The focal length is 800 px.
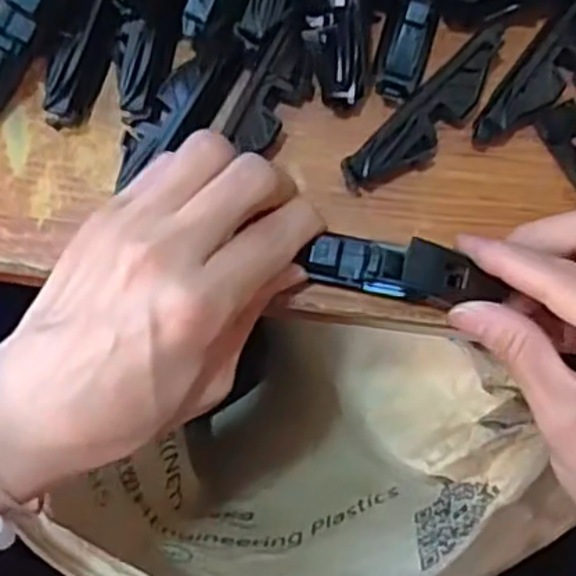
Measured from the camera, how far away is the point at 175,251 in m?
0.241

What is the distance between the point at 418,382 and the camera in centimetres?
45.4

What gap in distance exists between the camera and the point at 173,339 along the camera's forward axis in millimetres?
235

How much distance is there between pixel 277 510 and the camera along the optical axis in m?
0.558

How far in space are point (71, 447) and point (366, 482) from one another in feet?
1.046

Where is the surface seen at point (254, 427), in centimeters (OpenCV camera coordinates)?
(-2.9, 11.8, 66.7)

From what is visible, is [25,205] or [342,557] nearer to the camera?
[25,205]

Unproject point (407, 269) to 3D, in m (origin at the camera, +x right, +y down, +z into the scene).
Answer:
(0.042, -0.006, 0.280)

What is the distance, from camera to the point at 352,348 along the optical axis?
1.644ft

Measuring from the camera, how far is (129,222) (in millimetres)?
252

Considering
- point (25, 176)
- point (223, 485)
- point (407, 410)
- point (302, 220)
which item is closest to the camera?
point (302, 220)

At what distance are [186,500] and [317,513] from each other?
0.355ft

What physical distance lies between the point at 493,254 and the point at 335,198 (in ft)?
0.214

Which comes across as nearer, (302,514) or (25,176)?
(25,176)

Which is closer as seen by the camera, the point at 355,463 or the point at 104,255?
the point at 104,255

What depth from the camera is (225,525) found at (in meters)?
0.553

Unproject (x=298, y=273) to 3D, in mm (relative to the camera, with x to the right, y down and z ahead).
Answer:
(4, -5, 283)

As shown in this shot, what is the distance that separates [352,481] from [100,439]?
0.323 metres

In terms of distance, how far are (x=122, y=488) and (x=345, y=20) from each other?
0.345 m

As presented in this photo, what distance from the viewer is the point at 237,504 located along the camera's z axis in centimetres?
58.5

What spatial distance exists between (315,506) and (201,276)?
34.1 cm

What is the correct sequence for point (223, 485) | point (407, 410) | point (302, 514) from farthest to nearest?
point (223, 485) > point (302, 514) > point (407, 410)

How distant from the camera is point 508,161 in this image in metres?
0.313
